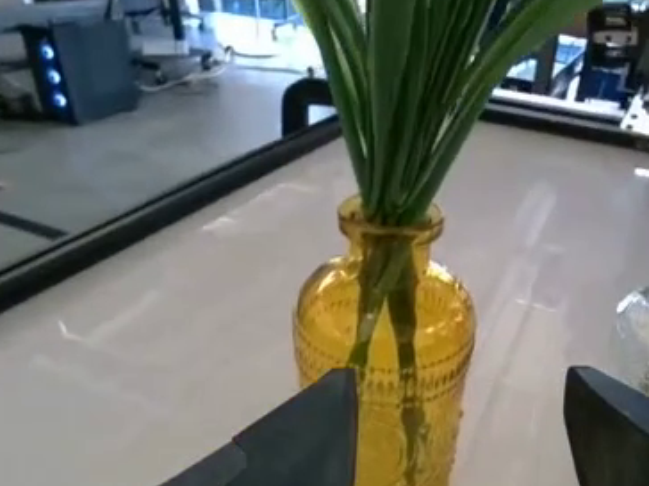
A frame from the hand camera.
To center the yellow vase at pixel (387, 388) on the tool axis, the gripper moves 2 cm to the left and 4 cm down.
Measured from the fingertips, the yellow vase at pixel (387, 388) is 8 cm away.
